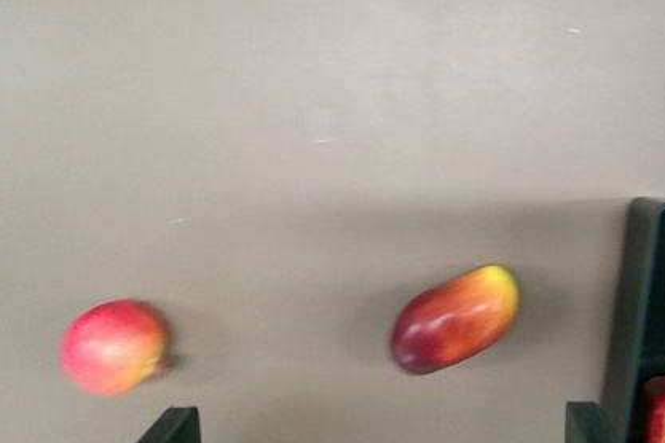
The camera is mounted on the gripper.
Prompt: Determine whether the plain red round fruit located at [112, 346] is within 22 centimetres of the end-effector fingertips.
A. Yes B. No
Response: B.

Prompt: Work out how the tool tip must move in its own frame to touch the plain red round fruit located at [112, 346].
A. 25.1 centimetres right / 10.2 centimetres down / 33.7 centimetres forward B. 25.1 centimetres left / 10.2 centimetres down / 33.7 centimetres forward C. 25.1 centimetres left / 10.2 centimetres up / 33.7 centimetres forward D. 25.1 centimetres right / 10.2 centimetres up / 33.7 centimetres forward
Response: B.

